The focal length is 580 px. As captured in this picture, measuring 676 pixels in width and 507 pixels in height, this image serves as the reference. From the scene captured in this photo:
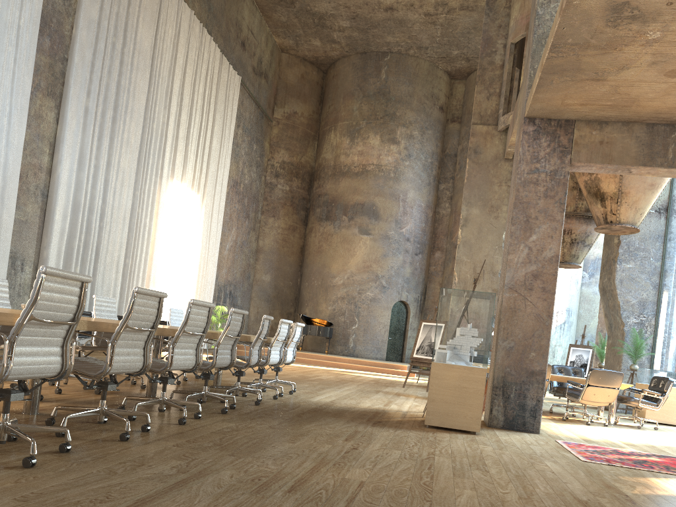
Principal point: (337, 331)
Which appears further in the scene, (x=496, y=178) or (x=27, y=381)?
(x=496, y=178)

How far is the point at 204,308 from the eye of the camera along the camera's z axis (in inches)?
195

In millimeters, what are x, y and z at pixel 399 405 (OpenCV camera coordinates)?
(903, 1078, 8486)

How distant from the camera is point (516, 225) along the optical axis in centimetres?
715

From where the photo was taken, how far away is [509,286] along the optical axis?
713 cm

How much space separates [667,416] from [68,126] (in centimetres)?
1229

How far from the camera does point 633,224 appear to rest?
11.1 meters

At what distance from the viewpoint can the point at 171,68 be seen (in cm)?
1394

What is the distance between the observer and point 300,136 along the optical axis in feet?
74.3

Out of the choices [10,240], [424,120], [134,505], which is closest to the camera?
[134,505]

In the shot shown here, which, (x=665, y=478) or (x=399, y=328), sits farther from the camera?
(x=399, y=328)

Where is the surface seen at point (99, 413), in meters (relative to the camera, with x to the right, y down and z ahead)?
(-1.64, 0.56, 4.00)

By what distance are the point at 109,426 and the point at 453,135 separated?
21.1 m

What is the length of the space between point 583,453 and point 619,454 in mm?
547

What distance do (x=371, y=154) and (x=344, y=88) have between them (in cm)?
293

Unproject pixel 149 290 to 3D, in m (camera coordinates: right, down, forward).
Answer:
(-1.28, -0.28, 3.94)

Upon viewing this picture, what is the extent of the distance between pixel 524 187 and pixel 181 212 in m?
10.4

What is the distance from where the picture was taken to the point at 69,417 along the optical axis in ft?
12.3

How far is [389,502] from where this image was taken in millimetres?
3087

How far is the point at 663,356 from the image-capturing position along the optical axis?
25.3m

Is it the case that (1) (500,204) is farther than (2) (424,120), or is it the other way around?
(2) (424,120)

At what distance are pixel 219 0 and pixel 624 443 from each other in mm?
15834

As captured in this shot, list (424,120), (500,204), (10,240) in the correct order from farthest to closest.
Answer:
(424,120) > (500,204) > (10,240)
